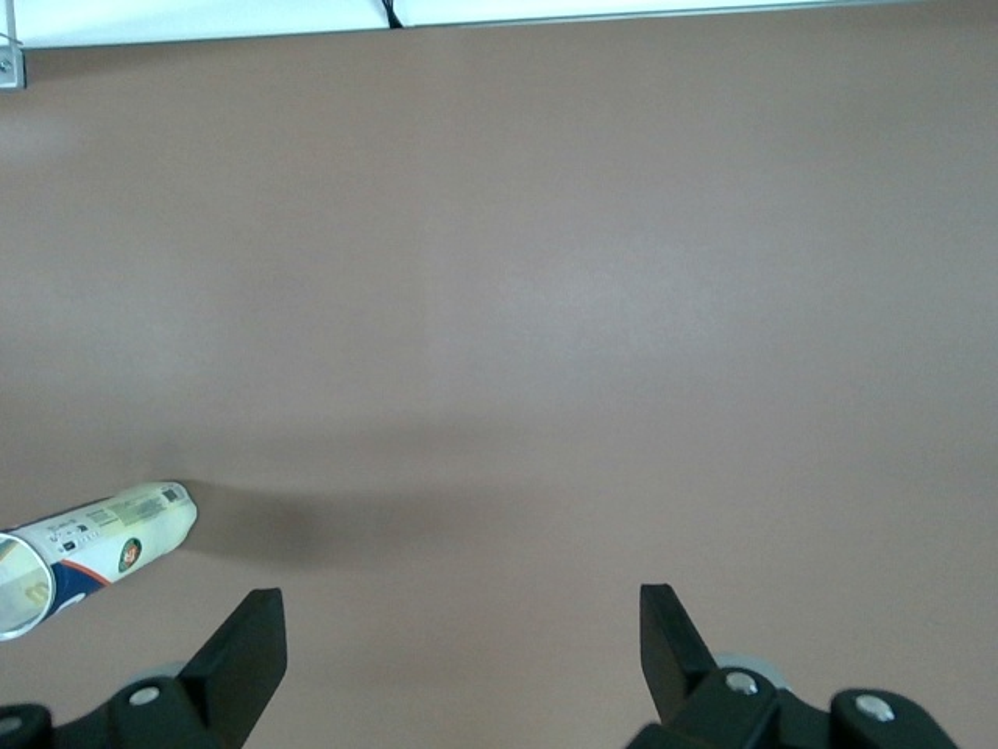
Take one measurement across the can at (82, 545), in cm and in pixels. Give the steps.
True size ≈ 6.7 cm
Edge pixels: (64, 513), (106, 586)
Size in pixels = √((106 − 64)² + (586 − 513)²) = 84 px
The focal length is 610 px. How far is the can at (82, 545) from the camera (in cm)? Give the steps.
Depth = focal length × true size / size in pixels = 610 × 6.7 / 84 = 48.7 cm
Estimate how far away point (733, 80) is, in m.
0.592
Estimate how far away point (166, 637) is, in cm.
64.1
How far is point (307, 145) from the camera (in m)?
0.609
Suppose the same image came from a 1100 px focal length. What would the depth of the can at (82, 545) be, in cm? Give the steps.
Depth = focal length × true size / size in pixels = 1100 × 6.7 / 84 = 87.7 cm
